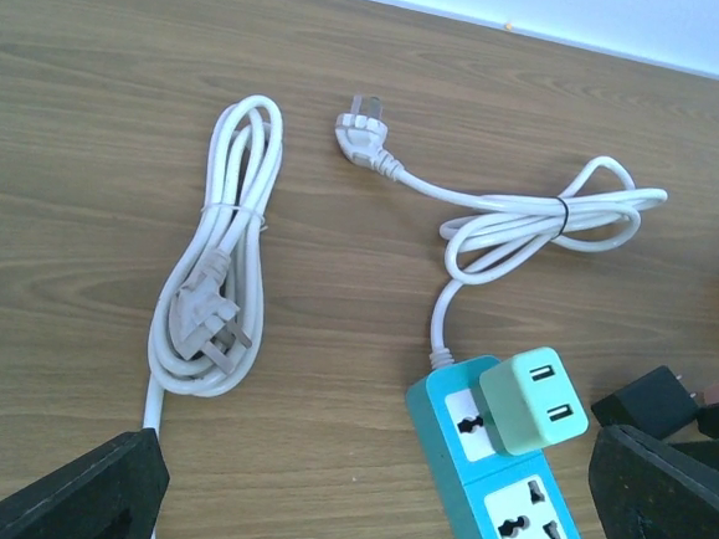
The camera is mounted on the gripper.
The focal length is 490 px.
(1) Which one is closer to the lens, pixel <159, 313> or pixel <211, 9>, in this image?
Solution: Pixel <159, 313>.
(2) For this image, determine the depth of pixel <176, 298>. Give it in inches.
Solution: 9.2 inches.
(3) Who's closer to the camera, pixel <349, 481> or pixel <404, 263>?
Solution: Pixel <349, 481>.
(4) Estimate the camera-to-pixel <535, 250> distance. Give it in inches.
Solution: 12.6 inches.
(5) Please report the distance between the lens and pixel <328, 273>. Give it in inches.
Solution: 11.5 inches.
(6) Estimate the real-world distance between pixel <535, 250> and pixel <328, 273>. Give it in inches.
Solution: 5.5 inches.
